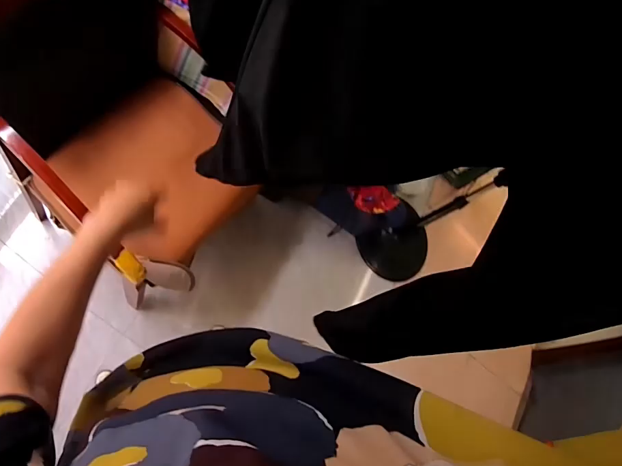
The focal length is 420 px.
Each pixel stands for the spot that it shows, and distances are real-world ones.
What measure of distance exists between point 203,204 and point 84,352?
0.725 metres

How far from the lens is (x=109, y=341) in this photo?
49.11 inches

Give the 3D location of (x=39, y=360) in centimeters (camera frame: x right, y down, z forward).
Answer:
(-23.5, 11.6, 30.2)

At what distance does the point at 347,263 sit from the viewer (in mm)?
1673

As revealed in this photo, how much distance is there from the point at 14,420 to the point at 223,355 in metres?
0.313

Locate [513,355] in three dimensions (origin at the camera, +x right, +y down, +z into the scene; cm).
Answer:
(106.5, 60.2, 190.9)

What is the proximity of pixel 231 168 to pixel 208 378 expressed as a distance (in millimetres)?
334

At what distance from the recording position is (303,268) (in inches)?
62.97

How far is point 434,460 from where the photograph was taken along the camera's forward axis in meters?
0.261

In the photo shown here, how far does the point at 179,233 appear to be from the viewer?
38.38 inches

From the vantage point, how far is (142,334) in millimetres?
1278

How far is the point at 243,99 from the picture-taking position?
448 mm

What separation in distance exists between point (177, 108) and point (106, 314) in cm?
69.5

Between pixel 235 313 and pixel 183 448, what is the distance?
127.8cm

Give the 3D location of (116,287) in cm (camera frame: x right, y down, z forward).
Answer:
(-61.1, 17.5, 122.4)

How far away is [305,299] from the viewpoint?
1558mm

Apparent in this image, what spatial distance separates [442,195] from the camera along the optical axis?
195.7 cm
